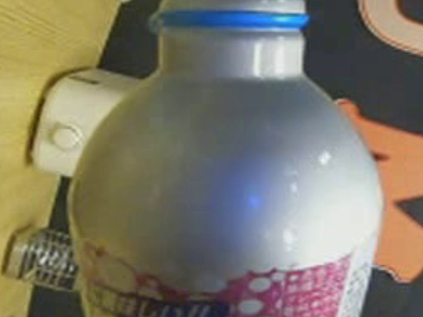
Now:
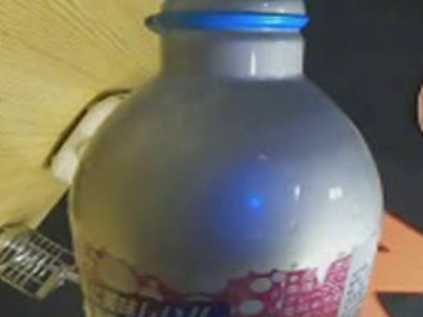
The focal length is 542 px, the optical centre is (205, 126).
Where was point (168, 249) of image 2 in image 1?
moved
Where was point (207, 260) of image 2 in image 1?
moved
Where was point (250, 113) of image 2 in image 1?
moved
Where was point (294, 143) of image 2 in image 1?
moved
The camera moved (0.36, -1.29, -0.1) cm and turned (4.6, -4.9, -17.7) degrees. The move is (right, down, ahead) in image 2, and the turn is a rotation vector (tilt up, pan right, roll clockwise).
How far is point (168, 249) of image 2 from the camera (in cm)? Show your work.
Same point in image 1: it moved, so can't triangulate
Depth ≈ 9.3 cm
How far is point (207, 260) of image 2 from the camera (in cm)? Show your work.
Same point in image 1: it moved, so can't triangulate
Depth ≈ 9.2 cm
